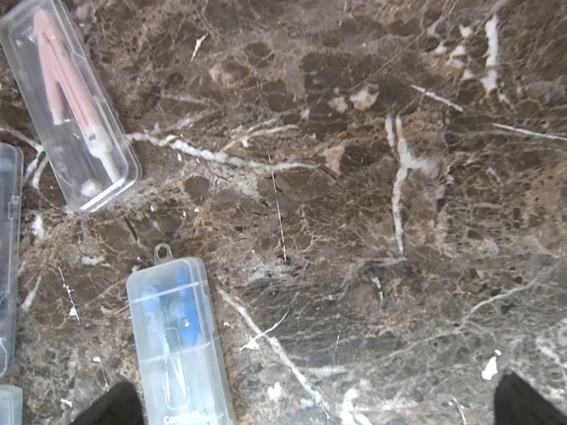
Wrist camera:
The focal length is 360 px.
Check whether the case near (77, 128) sits less than 40 centimeters away from the jaw tips. (Y/N)
Y.
